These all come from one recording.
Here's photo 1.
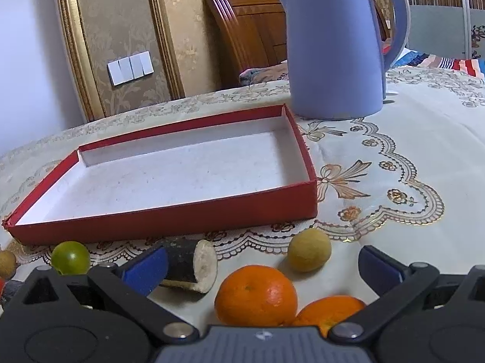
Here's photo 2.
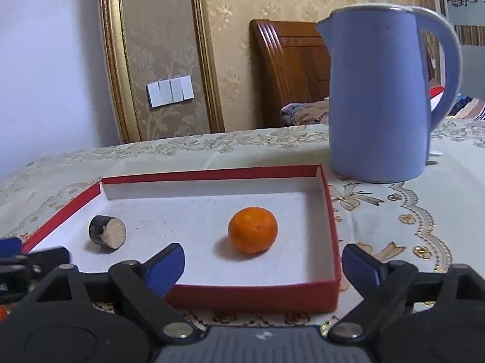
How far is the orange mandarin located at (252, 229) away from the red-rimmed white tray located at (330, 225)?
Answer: I get 6.7 cm.
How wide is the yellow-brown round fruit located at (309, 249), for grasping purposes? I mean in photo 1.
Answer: Something like 3.0 cm.
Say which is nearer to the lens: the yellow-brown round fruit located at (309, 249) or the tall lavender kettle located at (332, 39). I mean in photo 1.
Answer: The yellow-brown round fruit is nearer the lens.
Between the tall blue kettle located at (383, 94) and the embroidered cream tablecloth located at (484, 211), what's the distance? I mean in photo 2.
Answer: They're about 18.9 cm apart.
